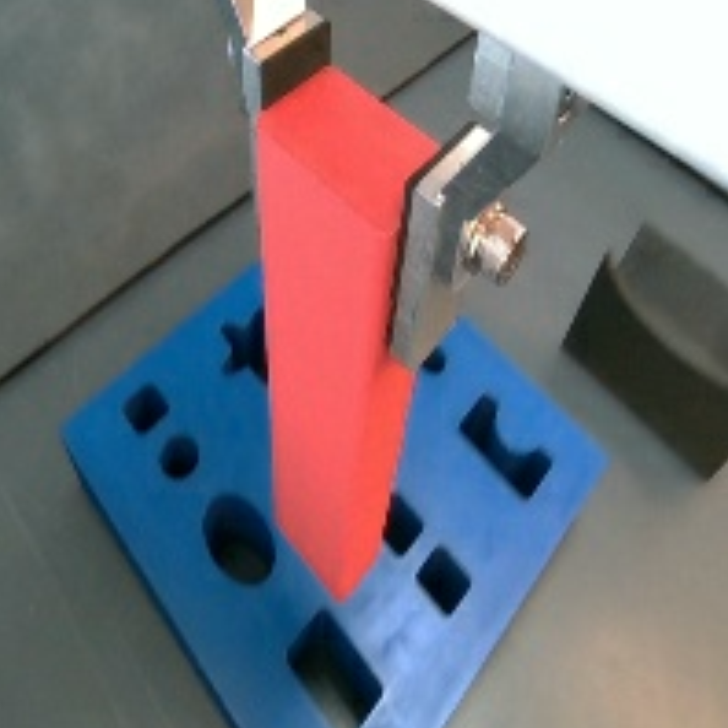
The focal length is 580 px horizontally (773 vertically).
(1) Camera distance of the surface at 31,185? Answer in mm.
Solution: I'd say 381 millimeters.
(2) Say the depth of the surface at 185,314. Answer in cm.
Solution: Roughly 42.7 centimeters from the viewpoint.
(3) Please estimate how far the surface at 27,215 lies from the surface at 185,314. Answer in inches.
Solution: Somewhere around 4.7 inches.
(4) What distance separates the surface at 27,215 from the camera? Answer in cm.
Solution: The camera is 38.1 centimeters from the surface at 27,215.
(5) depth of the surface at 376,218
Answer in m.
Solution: That's 0.119 meters.
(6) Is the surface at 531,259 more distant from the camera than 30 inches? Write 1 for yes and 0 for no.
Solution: 0
